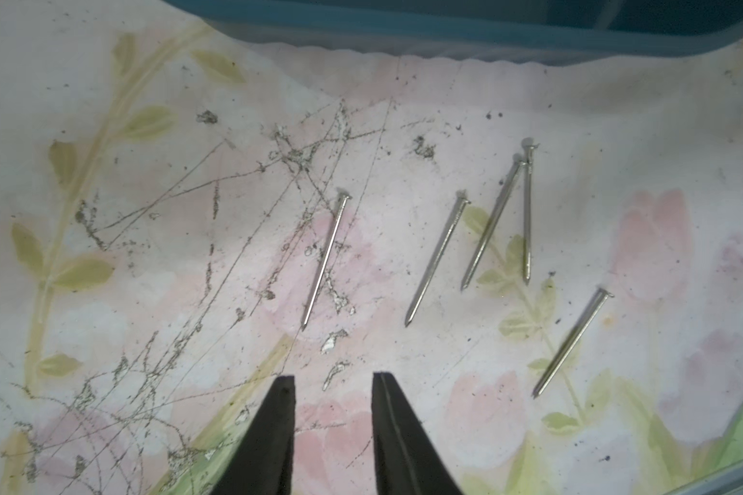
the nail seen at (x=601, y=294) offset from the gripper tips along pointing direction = 8.9 cm
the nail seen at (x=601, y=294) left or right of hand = Right
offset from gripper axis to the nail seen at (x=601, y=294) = Right by 15.9 cm / down by 4.1 cm
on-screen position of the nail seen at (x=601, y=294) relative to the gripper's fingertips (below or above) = Above
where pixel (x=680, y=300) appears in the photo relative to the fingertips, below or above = Above
